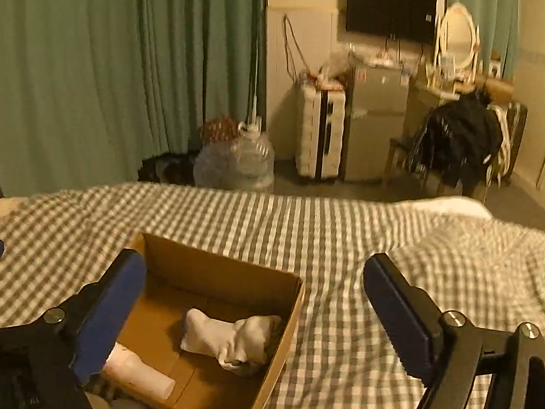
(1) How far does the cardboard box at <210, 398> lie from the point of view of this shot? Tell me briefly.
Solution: The cardboard box at <210, 398> appears at a camera distance of 26.2 cm.
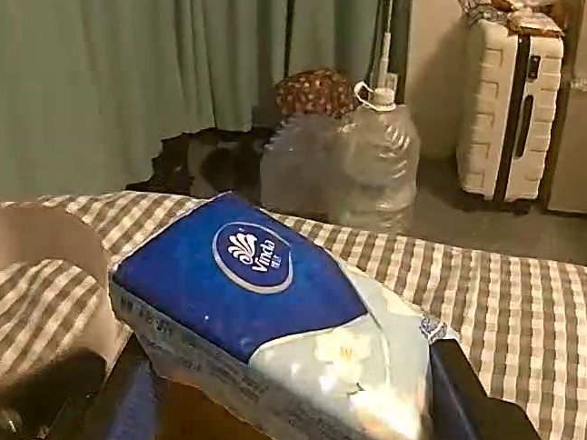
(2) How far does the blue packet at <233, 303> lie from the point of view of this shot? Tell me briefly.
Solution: The blue packet at <233, 303> appears at a camera distance of 10.3 cm.
